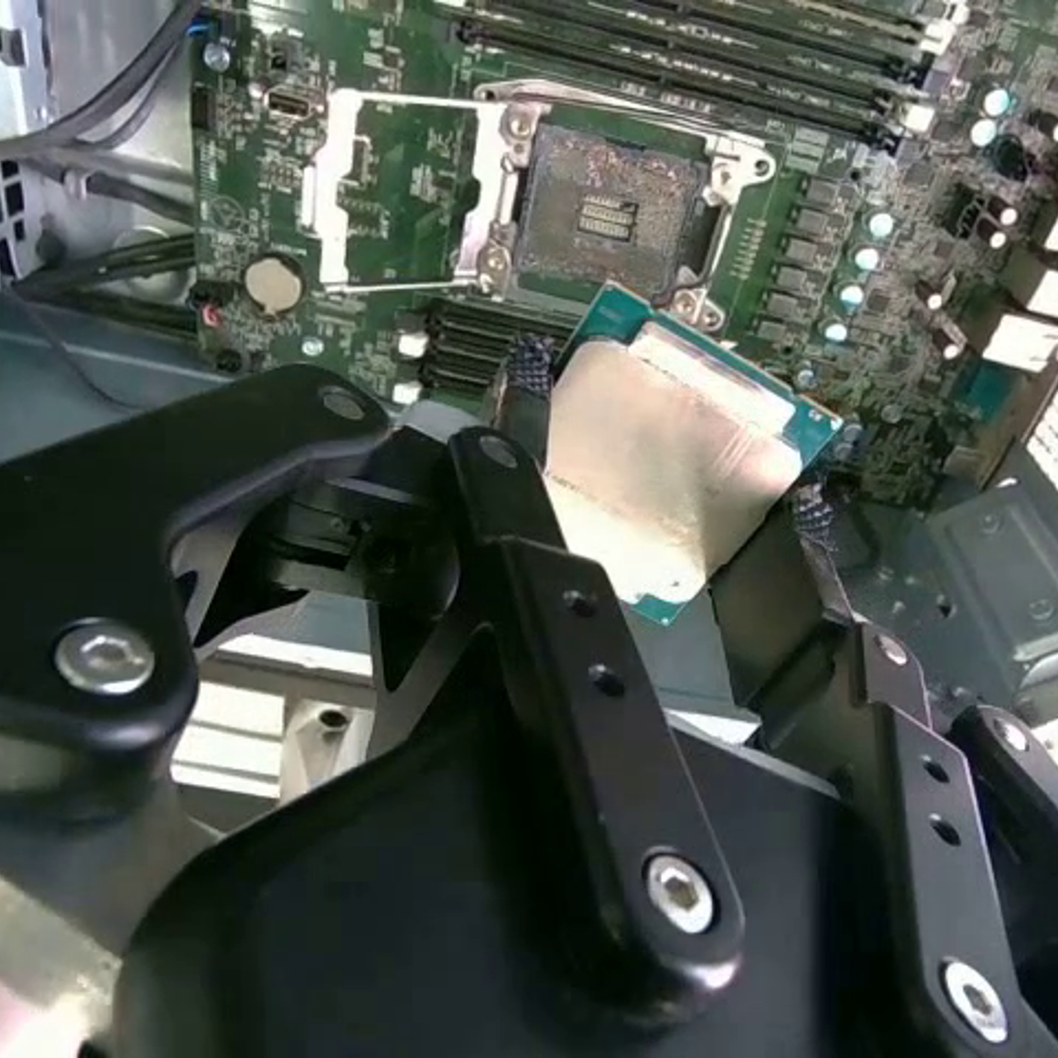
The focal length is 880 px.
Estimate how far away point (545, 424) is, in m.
0.128
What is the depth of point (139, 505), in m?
0.076
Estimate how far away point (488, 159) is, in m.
0.288
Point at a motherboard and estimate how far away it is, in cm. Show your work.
Position in the image: (812, 177)
Endpoints: (199, 253), (1012, 253)
Size in pixels = 1012 - 199 = 813 px
True size ≈ 29.2 cm
Depth = focal length * true size / size in pixels = 880 * 29.2 / 813 = 31.6 cm
